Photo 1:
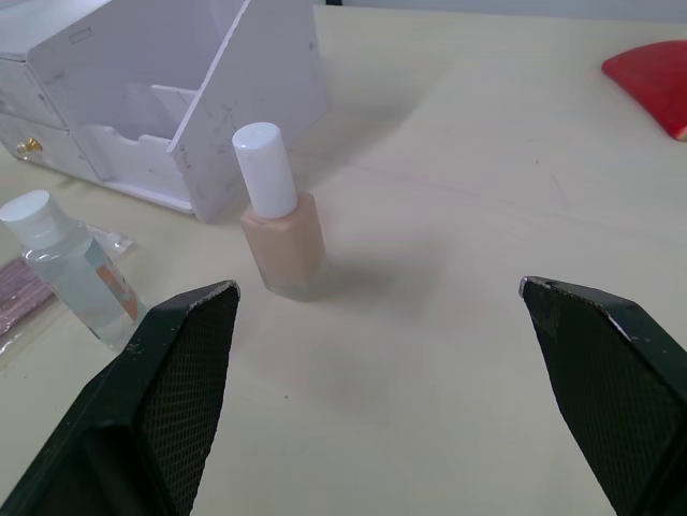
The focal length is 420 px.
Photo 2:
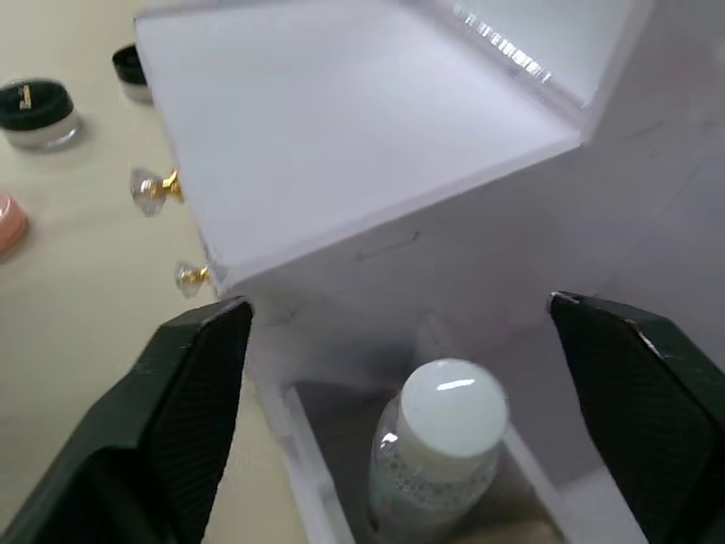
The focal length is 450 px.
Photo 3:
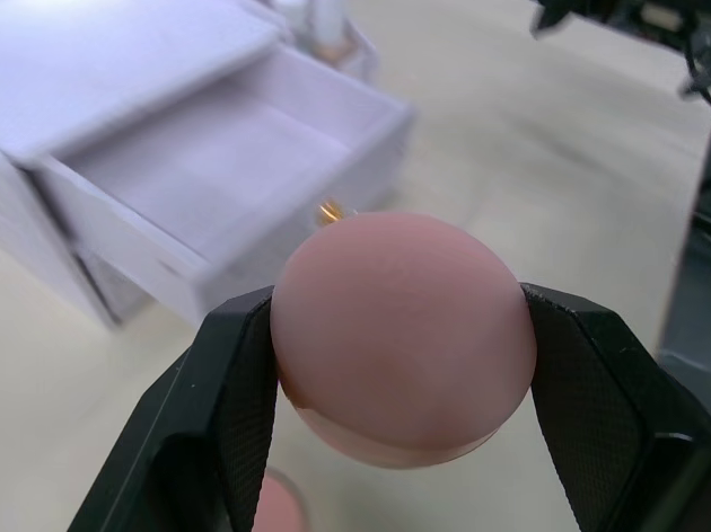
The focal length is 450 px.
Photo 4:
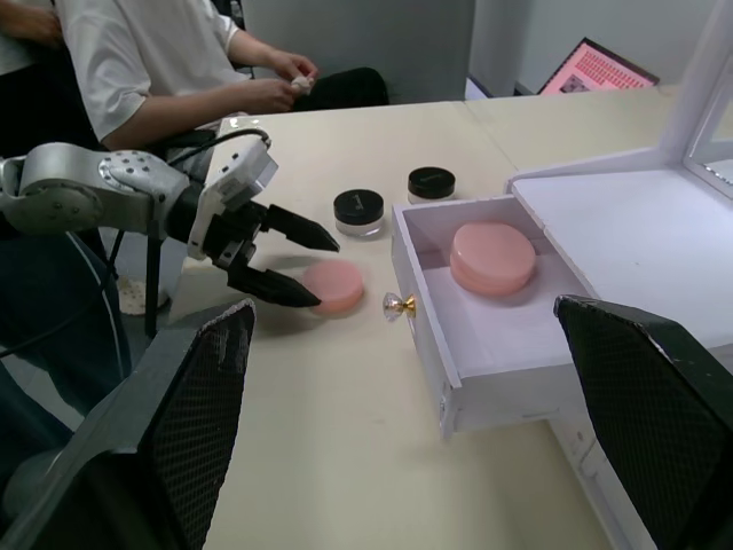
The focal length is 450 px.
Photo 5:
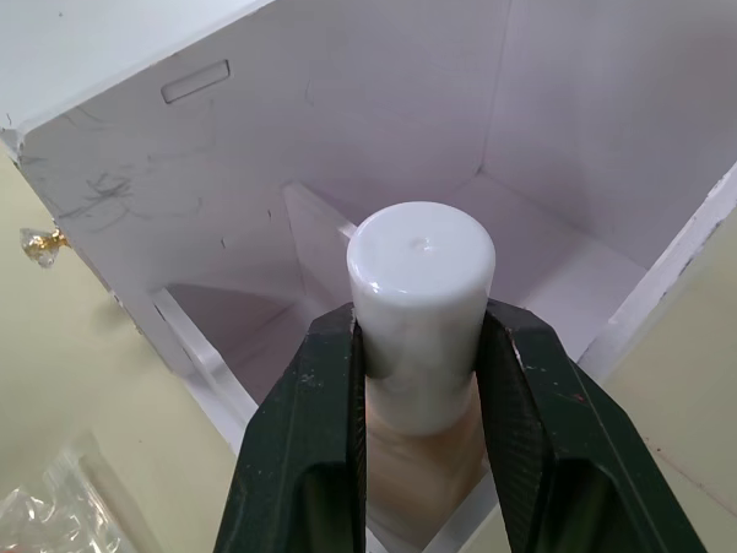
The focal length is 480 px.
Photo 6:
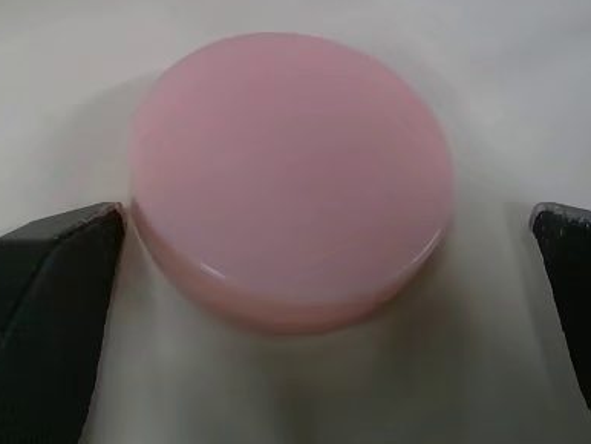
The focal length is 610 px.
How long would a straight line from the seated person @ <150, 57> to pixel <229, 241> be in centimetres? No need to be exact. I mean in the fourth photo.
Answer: 73 cm
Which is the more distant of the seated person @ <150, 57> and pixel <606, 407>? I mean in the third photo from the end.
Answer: the seated person @ <150, 57>
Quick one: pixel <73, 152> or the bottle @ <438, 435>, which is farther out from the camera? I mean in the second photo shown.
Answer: pixel <73, 152>
